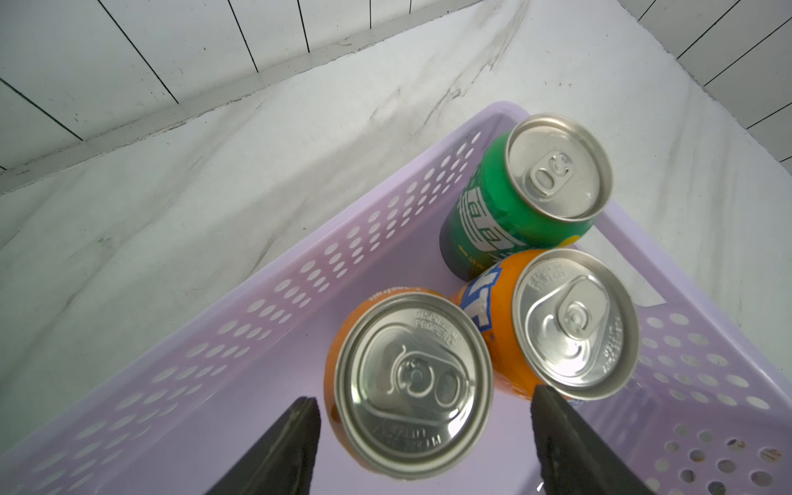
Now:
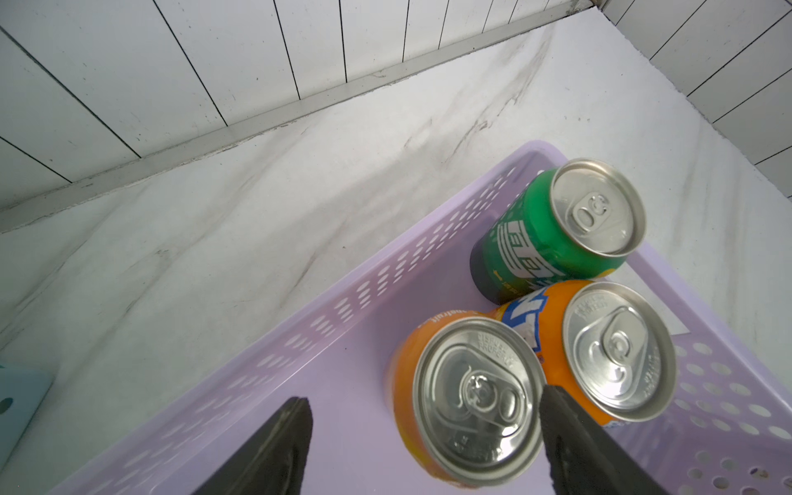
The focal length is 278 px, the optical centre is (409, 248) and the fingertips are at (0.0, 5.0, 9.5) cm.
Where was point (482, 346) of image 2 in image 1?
[420, 325]
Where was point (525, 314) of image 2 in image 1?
[480, 289]
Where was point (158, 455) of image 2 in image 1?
[83, 456]
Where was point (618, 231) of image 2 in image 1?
[582, 193]
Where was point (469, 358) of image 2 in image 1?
[404, 338]
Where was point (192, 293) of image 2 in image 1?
[139, 282]
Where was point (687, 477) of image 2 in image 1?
[664, 450]
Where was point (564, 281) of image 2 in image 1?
[522, 252]
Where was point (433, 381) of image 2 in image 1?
[361, 366]
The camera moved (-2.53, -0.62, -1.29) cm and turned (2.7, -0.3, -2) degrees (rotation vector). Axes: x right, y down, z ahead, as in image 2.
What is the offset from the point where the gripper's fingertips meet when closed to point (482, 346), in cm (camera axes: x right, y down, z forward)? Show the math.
Match in image 1: (420, 325)
Lens distortion: small
Corrected for the turn = (420, 325) rotated by (-2.7, 0.3, 2) degrees = (419, 340)
Shift in x = 419 − 482 = -63 px
Pixels from centre = 419 − 409 = 10 px
Depth = (focal length × move right − pixels from centre × move ahead) / shift = (278 × (-2.53) − 10 × (-1.29)) / (-63) = (-703.34 − (-12.9)) / (-63) = -690.44 / (-63) = 11.0 cm
Right of the camera ≈ 2.9 cm
Down from the camera ≈ 3.6 cm
Offset = (right, down, depth) − fingertips = (2.9, 3.6, 11.0) − (0.0, 5.0, 9.5) = (2.9, -1.4, 1.5) cm
If I closed now, would that point be between the fingertips? no
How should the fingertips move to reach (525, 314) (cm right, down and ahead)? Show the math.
Match in image 1: (480, 289)
Lens distortion: small
Corrected for the turn = (480, 289) rotated by (-2.7, 0.3, 2) degrees = (480, 305)
Shift in x = 480 − 525 = -45 px
Pixels from centre = 480 − 409 = 71 px
Depth = (focal length × move right − pixels from centre × move ahead) / shift = (278 × (-2.53) − 71 × (-1.29)) / (-45) = (-703.34 − (-91.59)) / (-45) = -611.75 / (-45) = 13.6 cm
Right of the camera ≈ 5.6 cm
Down from the camera ≈ 3.0 cm
Offset = (right, down, depth) − fingertips = (5.6, 3.0, 13.6) − (0.0, 5.0, 9.5) = (5.6, -2.0, 4.1) cm
If I closed now, would that point be between the fingertips? no
